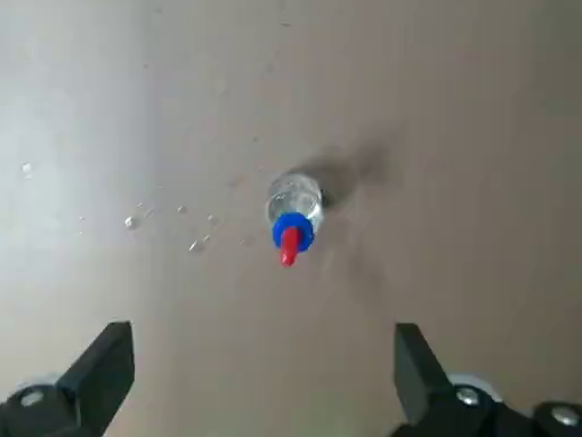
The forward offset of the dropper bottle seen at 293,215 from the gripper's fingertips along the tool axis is 21.5 centimeters.
